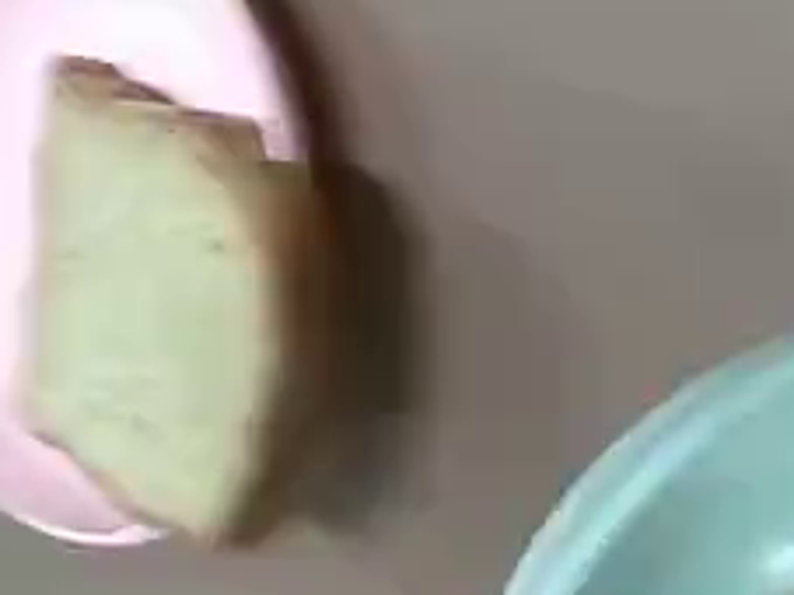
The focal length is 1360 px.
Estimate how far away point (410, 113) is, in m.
0.355
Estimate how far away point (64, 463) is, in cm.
42.4
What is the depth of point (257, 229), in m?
0.318
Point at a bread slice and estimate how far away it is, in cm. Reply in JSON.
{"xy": [159, 292], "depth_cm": 34.9}
